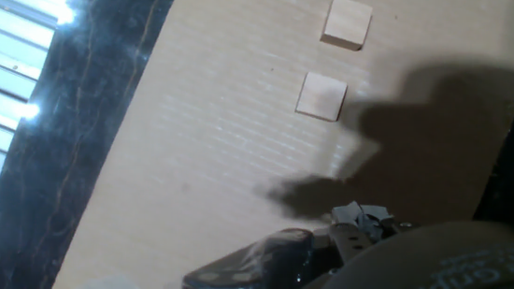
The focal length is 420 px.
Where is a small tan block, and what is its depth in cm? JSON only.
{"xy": [349, 16], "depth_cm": 32.0}
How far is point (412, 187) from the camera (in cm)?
35.2
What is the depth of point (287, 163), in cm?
35.0
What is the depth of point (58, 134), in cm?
35.1
